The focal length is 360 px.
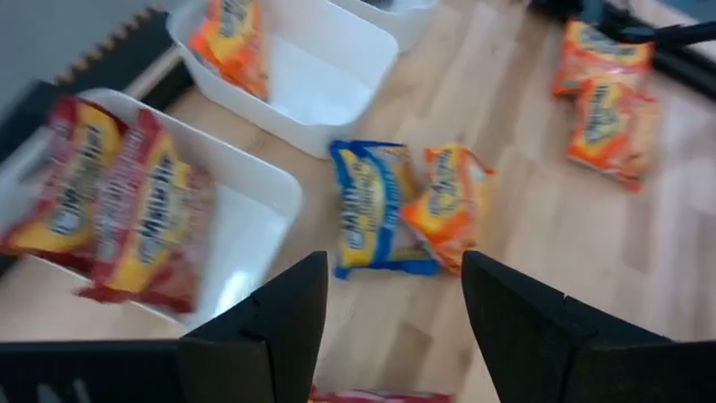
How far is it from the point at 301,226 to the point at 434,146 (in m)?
0.192

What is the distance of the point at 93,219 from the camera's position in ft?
0.850

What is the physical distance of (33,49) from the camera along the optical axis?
1.288 meters

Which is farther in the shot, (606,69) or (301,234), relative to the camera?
(606,69)

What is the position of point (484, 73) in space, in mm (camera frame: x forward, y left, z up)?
(508, -173, 185)

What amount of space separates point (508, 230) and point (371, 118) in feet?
0.683

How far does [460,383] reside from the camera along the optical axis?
343mm

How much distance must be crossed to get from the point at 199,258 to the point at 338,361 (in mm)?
153

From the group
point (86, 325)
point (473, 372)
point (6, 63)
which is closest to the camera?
point (86, 325)

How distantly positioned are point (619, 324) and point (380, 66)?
388 mm

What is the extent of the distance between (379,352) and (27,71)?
1.615m

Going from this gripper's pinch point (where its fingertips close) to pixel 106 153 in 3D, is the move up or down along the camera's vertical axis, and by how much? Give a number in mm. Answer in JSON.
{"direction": "up", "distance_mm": 58}

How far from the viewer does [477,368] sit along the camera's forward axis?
13.83 inches

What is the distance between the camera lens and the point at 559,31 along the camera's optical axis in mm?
579

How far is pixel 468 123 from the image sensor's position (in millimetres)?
467

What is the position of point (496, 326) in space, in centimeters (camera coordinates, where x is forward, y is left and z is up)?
(8.4, -3.1, -2.8)

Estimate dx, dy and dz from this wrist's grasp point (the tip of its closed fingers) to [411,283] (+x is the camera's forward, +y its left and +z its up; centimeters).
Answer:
(26.1, -4.0, -6.2)

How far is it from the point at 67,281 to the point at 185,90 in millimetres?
223

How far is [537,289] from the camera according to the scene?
0.257 feet

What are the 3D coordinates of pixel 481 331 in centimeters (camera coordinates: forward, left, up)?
(9.2, -3.0, -3.2)

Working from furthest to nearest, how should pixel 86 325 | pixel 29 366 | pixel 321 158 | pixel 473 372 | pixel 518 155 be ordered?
1. pixel 518 155
2. pixel 321 158
3. pixel 473 372
4. pixel 86 325
5. pixel 29 366

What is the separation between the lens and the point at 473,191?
0.380 meters

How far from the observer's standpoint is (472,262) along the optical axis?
97mm

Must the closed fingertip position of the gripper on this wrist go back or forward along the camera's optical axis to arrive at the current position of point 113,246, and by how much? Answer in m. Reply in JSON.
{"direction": "forward", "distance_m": 0.116}

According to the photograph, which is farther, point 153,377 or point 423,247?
point 423,247

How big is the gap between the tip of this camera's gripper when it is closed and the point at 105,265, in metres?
0.202

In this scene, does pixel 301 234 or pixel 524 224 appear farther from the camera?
pixel 524 224
